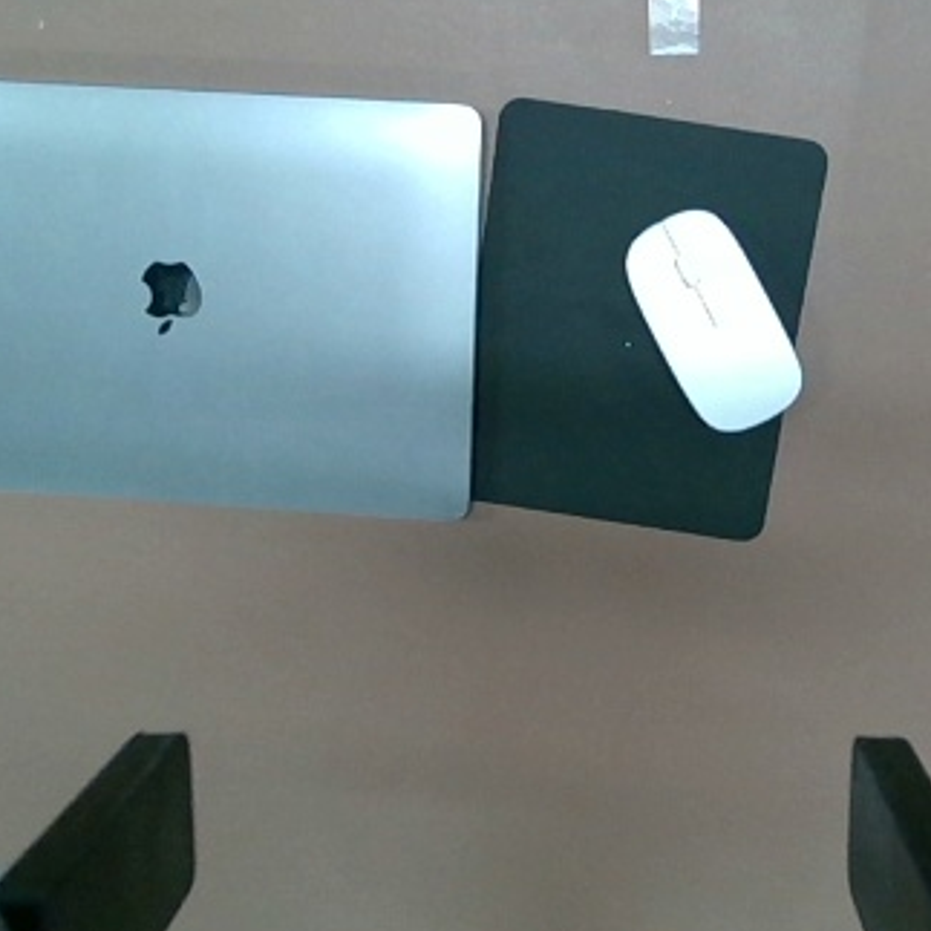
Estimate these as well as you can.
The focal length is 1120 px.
Question: Where does the white mouse sit laterally compared with the fingertips?
Answer: 6.3 centimeters right.

Question: Looking down the gripper's axis, how far ahead of the tips is the white mouse?
Answer: Approximately 38.0 centimeters.

Question: Looking at the wrist camera feed, what's the up/down separation between the white mouse and the gripper's pointing line?
Answer: 4.8 centimeters up.

